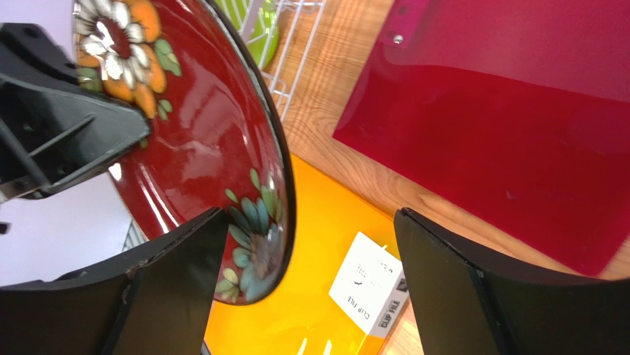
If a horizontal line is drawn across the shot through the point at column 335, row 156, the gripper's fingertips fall below it.
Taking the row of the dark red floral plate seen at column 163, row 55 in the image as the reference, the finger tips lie below it.
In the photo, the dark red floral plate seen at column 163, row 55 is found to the left of the gripper.
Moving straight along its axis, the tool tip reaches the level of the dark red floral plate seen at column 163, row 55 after 4.8 cm.
